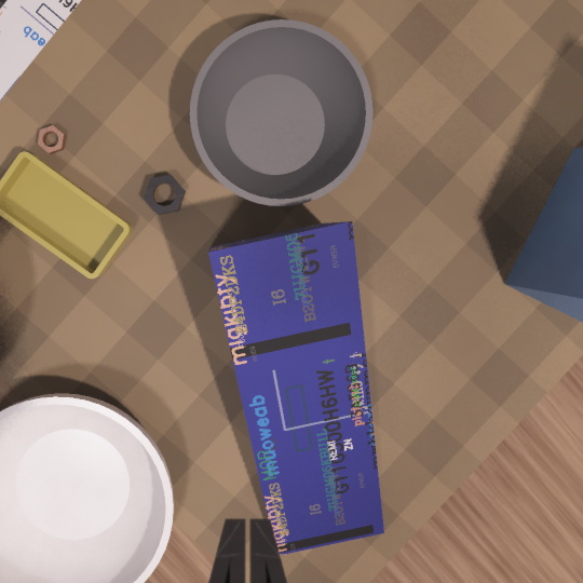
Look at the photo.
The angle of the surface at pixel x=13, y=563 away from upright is 36 degrees.
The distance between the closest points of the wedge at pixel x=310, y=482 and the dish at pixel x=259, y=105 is 12 mm.
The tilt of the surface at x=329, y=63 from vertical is 21 degrees.
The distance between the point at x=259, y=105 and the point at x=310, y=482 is 202 mm.
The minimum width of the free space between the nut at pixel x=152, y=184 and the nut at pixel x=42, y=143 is 50 mm.
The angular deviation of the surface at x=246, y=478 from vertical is 90 degrees.
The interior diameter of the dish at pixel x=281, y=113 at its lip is 82 mm.
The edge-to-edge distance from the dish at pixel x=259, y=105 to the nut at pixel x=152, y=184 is 23 mm.
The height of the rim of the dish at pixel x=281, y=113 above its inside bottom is 36 mm.
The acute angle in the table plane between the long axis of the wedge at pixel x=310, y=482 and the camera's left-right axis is 78 degrees.
